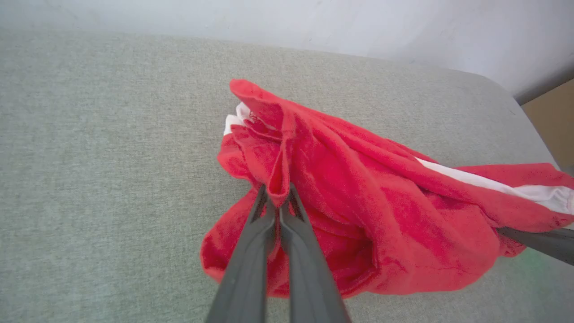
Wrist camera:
What is the depth value of pixel column 451, row 216? Tell me briefly. Answer: 17 cm from the camera.
Which one is closer up, pixel column 461, row 132 or pixel column 440, row 274? Tell me briefly. Answer: That's pixel column 440, row 274.
Less than 20 cm from the camera: is that where pixel column 64, row 195 is? Reply YES or NO. Answer: YES
What depth would a depth sensor at the camera report for pixel column 97, row 108? Tell me briefly. Answer: Around 17 cm.
What's the camera depth reading for pixel column 52, row 51? Tell me briefly. Answer: About 19 cm.
How far would I have to move to get from pixel column 451, row 216 to pixel column 461, row 132 in a straight line? Tell me briefly. Answer: roughly 20 cm
Depth reading at pixel column 102, row 103? Tell me briefly. Answer: Roughly 17 cm.
